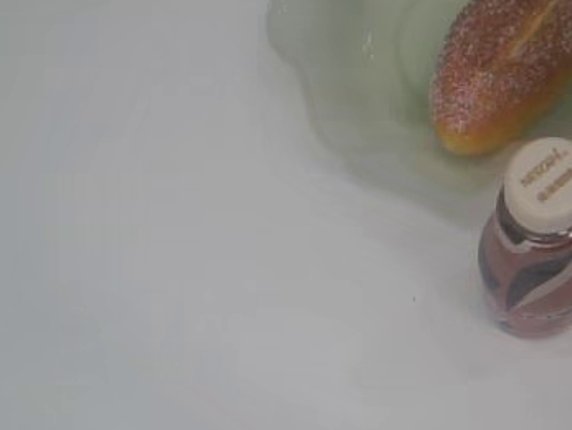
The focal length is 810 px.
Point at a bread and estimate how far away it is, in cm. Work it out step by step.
Location: (514, 48)
Edges: (457, 17), (560, 94)
Apparent size = sqrt((560 - 457)^2 + (94 - 17)^2) = 129 px
Physical size: about 6.7 cm
Distance = focal length * physical size / apparent size = 810 * 6.7 / 129 = 42.1 cm
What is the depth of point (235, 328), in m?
0.473
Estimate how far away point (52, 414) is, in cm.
48.5
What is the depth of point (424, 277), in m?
0.458
